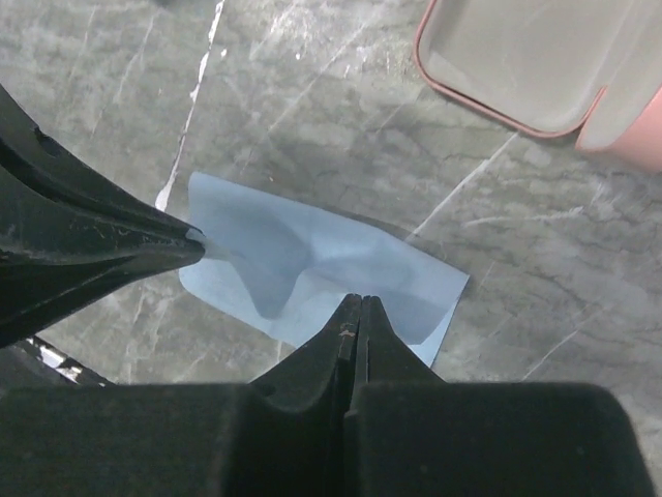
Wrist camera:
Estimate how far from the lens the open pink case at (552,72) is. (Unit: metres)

About 0.16 metres

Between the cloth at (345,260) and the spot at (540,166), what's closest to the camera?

The spot at (540,166)

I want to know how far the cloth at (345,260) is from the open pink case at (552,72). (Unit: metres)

About 0.11 metres

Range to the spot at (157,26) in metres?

About 0.22 metres

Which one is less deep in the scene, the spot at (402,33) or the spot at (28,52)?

The spot at (402,33)

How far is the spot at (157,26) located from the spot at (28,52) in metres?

About 0.08 metres

